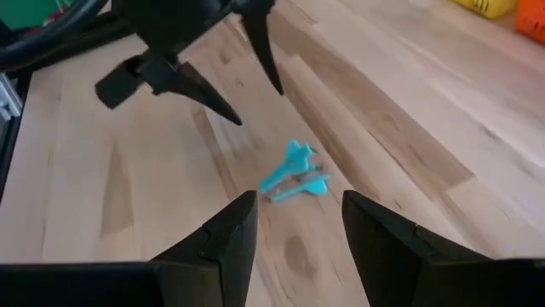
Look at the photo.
the teal staple remover along-axis offset from the fingertips ... 116mm
